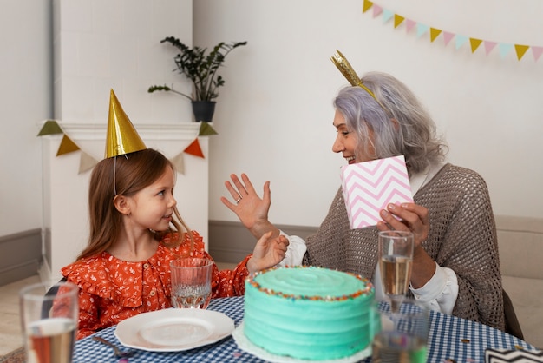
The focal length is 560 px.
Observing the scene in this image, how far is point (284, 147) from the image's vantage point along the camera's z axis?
168 inches

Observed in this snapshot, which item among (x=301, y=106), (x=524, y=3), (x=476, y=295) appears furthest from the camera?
(x=301, y=106)

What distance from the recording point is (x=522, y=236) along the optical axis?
257 centimetres

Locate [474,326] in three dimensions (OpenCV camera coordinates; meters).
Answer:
(0.45, 0.32, 1.26)

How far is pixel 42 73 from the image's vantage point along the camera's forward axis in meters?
3.89

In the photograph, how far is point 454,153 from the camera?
12.3 ft

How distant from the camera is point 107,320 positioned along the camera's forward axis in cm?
162

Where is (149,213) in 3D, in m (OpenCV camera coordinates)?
(-0.38, 0.10, 1.77)

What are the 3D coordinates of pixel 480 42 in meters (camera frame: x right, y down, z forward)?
(1.33, -0.88, 3.61)

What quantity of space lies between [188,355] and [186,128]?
295cm

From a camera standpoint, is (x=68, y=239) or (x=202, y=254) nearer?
(x=202, y=254)

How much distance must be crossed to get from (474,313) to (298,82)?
2807mm

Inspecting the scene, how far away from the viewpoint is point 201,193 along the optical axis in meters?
4.01

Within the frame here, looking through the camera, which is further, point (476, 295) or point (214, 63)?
point (214, 63)

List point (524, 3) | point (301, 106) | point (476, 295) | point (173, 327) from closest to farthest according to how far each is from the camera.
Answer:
1. point (173, 327)
2. point (476, 295)
3. point (524, 3)
4. point (301, 106)

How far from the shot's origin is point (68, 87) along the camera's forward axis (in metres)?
3.57

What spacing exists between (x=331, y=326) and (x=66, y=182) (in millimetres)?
2941

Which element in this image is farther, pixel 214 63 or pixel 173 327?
pixel 214 63

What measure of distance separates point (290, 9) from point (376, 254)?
8.90ft

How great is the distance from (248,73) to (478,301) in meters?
3.01

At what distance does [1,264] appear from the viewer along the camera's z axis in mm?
3691

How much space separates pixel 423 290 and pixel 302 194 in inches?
108

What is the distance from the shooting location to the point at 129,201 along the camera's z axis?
5.94 feet
